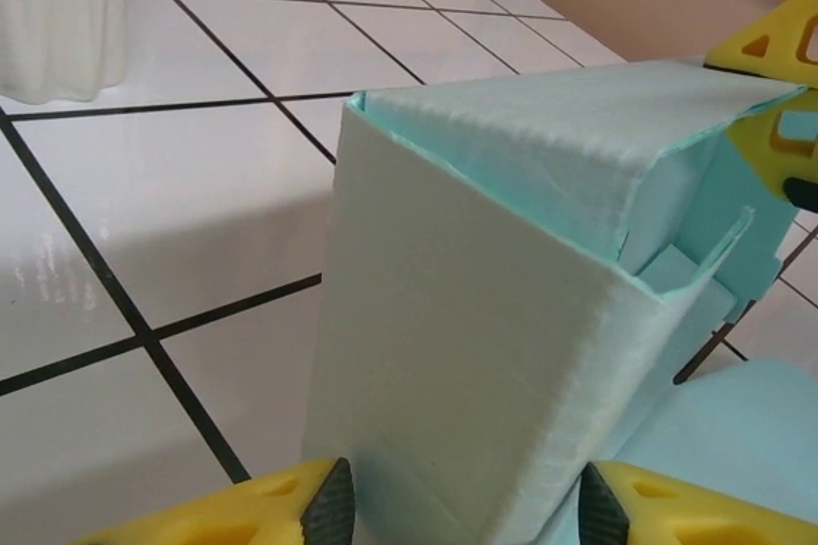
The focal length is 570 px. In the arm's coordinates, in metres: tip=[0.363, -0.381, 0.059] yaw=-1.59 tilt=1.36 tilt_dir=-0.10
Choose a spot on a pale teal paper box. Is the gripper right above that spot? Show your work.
Pale teal paper box: at (475, 348)
Where the gripper would land: (466, 486)
Error right in the picture ≈ -0.013 m
Error up in the picture ≈ -0.004 m
Picture right, in the arm's axes = (cos(yaw), sin(yaw)) = (cos(-1.59), sin(-1.59)) = (-0.019, -1.000)
Picture up, in the arm's axes = (-sin(yaw), cos(yaw)) = (1.000, -0.019)
Move = error right × picture right + error up × picture up = -0.013 × (-0.019, -1.000) + (-0.004) × (1.000, -0.019) = (-0.004, 0.013) m
Goal = tip + move = (0.363, -0.381) + (-0.004, 0.013) = (0.359, -0.368) m
Length of the move = √((-0.004)² + 0.013²) = 0.014 m
Lined up (within 0.02 m)? 0.014 < 0.02, so yes
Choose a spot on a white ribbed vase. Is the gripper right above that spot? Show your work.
White ribbed vase: at (56, 9)
Where the gripper would land: (466, 486)
Error right in the picture ≈ -0.133 m
Error up in the picture ≈ 0.137 m
Picture right, in the arm's axes = (cos(yaw), sin(yaw)) = (cos(-1.59), sin(-1.59)) = (-0.019, -1.000)
Picture up, in the arm's axes = (-sin(yaw), cos(yaw)) = (1.000, -0.019)
Move = error right × picture right + error up × picture up = -0.133 × (-0.019, -1.000) + 0.137 × (1.000, -0.019) = (0.140, 0.130) m
Goal = tip + move = (0.363, -0.381) + (0.140, 0.130) = (0.503, -0.251) m
Length of the move = √(0.140² + 0.130²) = 0.191 m
Lined up (within 0.02 m)? 0.191 ≥ 0.02, so no
